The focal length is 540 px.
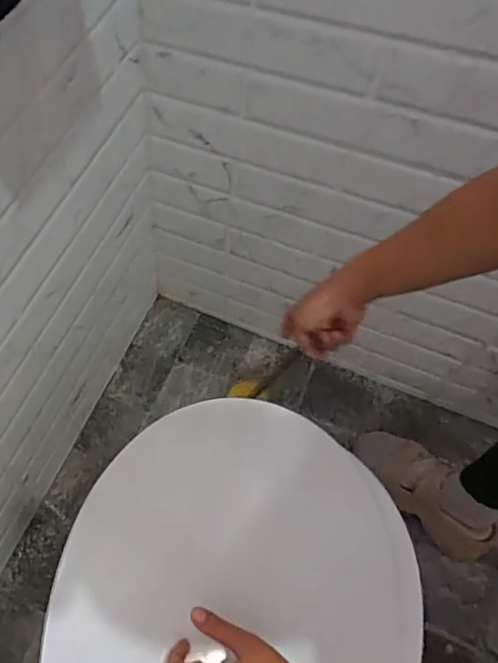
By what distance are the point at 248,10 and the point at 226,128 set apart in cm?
17.4

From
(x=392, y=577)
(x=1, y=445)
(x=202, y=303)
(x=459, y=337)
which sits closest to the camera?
(x=392, y=577)

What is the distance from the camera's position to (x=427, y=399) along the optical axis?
1.176 m

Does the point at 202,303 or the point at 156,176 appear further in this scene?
the point at 202,303

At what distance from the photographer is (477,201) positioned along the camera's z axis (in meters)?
0.506

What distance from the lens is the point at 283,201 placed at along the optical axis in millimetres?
831

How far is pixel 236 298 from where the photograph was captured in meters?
1.117

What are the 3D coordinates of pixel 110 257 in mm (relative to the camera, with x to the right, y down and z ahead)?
(-233, -125, 863)

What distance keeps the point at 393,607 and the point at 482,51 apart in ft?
1.831

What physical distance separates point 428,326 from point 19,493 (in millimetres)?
739

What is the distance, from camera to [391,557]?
0.619m

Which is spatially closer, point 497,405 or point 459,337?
point 459,337

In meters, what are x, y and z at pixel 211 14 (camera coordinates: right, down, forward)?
(-0.047, -0.367, 0.618)

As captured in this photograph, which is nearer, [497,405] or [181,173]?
[181,173]

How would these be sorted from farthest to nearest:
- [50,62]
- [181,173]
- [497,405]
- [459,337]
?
[497,405], [459,337], [181,173], [50,62]

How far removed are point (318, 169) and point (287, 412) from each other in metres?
0.335

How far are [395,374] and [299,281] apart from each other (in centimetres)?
32.3

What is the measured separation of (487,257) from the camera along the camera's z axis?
20.88 inches

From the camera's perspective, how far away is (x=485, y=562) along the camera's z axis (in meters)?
1.053

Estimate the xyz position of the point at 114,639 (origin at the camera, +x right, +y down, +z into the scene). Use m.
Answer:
(-0.141, 0.314, 0.543)

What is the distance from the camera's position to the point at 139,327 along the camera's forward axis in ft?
3.870

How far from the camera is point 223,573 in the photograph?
1.984 ft

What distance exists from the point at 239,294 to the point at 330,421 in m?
0.320
